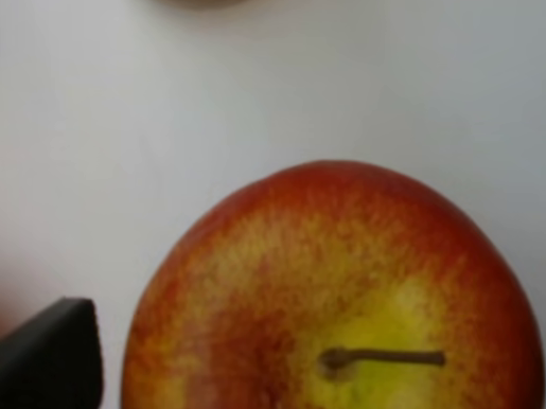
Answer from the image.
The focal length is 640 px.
[request] How do I reposition the tool tip sideways and up or down so it's aimed at the red apple? I need it in cm. Positive means left and up.
[reply] (0.5, 1.4)
[request] What's the z-distance of the red apple from the camera? I need it in cm.
[reply] 10.4
